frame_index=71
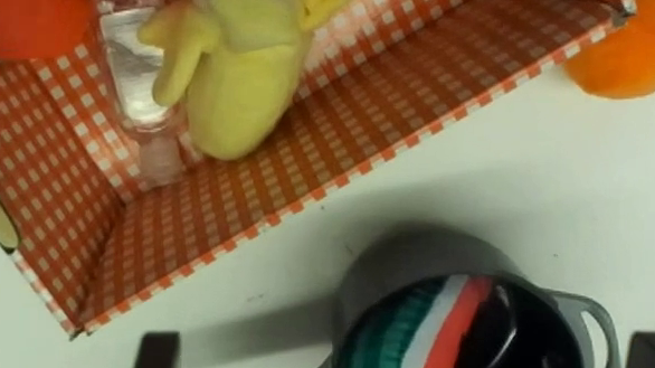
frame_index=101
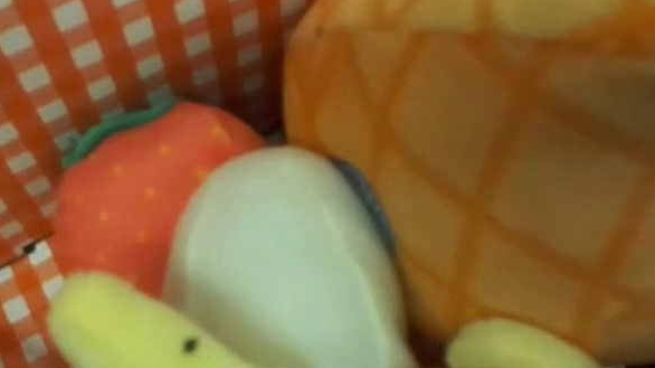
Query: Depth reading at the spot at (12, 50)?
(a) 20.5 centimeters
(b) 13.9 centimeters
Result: b
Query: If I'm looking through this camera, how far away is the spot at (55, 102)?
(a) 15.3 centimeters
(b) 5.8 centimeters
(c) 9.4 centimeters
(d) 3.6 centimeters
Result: a
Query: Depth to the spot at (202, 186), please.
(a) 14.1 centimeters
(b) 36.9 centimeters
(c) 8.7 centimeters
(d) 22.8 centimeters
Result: a
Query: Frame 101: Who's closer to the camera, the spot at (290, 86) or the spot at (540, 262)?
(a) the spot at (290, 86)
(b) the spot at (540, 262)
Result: b
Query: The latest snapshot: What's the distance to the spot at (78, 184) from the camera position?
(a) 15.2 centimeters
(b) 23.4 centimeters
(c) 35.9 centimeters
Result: a
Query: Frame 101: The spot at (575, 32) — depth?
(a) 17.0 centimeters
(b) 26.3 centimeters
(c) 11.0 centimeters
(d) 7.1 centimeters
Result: c
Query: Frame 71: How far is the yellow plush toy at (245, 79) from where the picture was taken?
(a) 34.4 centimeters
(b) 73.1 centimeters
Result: a
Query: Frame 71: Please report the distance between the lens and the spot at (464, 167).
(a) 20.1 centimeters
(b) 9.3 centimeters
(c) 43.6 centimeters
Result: c
